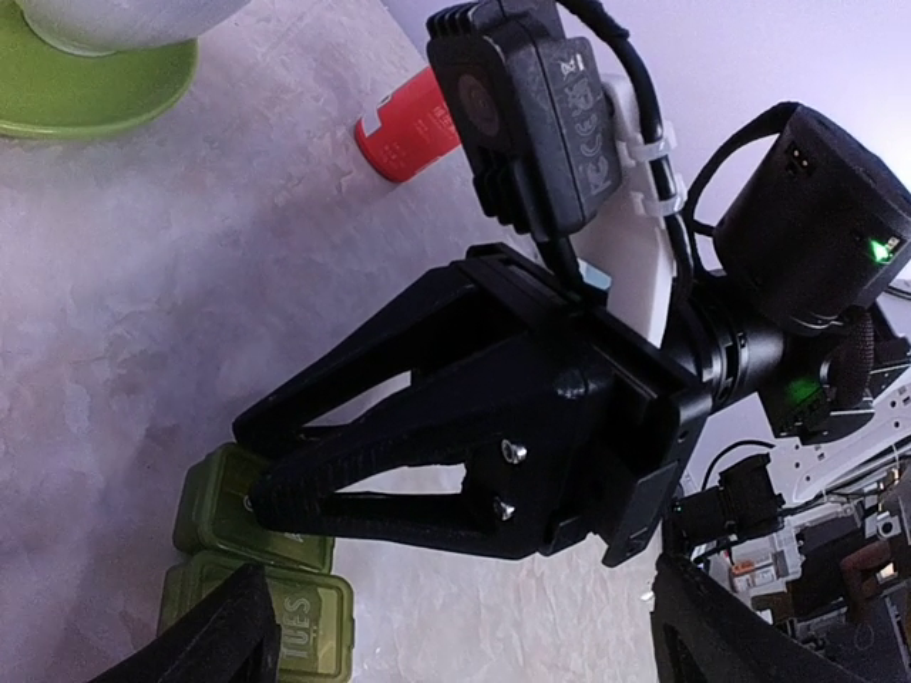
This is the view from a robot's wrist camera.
From the white ceramic bowl at (80, 27), the jaws are off to the right as seen in the photo.
To avoid the lime-green round plate at (59, 93), the gripper should sidestep right.
